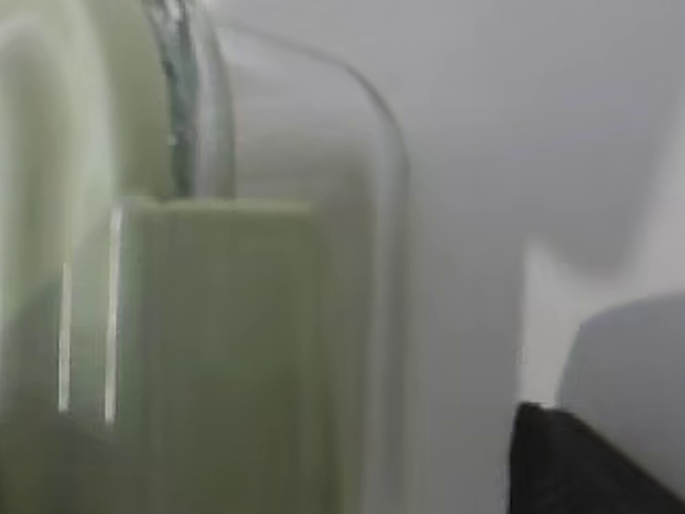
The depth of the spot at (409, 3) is 15.1 cm.
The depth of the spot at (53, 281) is 10.5 cm.
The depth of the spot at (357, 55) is 16.1 cm.
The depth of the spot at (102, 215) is 10.1 cm.
